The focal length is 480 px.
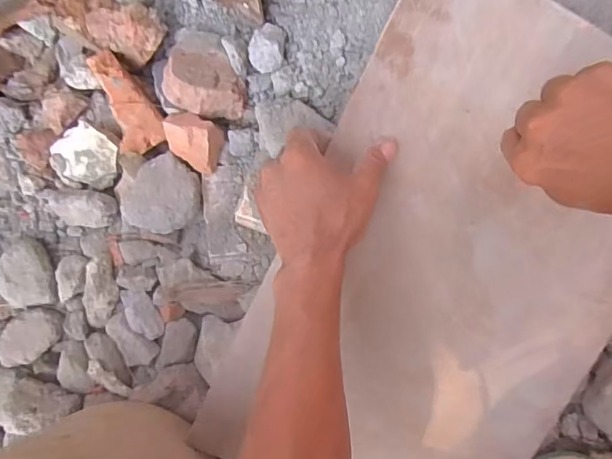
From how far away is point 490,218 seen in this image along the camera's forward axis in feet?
1.28

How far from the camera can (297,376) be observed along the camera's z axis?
11.23 inches

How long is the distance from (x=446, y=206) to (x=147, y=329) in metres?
0.32

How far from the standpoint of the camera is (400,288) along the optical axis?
0.40 m

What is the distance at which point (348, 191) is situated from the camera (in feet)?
1.12

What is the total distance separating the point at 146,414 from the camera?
0.47 metres

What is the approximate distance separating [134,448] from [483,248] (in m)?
0.34

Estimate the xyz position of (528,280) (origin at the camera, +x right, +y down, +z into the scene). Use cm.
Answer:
(19.3, 4.5, 39.3)

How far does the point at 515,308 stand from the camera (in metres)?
0.40

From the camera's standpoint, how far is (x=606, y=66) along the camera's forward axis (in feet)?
0.91

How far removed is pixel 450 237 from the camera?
0.39m

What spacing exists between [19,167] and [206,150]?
204mm

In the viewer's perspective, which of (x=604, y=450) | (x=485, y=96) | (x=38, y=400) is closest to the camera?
(x=485, y=96)

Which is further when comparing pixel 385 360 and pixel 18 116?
pixel 18 116

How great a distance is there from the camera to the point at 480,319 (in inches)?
15.81

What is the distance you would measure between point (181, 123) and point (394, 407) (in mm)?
325

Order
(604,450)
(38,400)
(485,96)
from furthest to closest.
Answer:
(38,400) → (604,450) → (485,96)

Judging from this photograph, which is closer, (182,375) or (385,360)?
(385,360)

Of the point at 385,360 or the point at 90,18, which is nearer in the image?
the point at 385,360

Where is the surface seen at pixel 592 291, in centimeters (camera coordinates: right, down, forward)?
(25.5, 5.5, 39.5)

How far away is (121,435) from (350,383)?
0.20 m

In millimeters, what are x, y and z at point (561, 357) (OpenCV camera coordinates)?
(231, 116, 399)

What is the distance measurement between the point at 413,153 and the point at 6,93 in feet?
1.32
